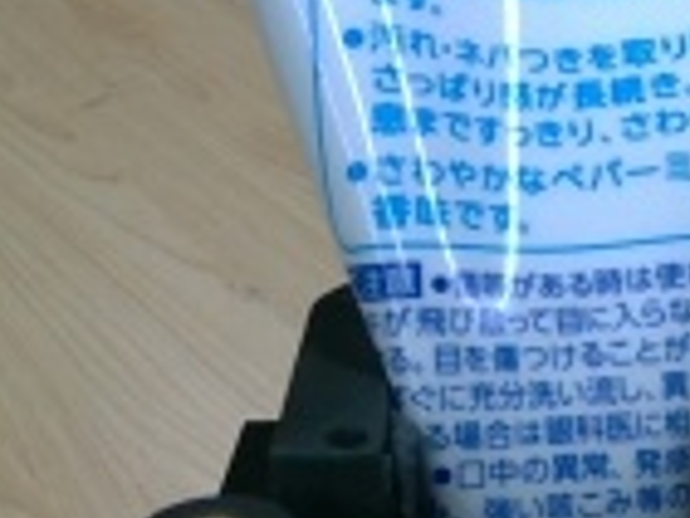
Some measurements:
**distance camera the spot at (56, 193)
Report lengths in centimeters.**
42.0 centimeters

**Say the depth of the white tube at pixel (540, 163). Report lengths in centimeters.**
8.0 centimeters

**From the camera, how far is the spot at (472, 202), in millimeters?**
81 millimeters

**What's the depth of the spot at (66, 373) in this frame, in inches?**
14.1 inches

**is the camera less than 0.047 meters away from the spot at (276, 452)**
No

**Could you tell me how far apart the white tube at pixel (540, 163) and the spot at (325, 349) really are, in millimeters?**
24 millimeters

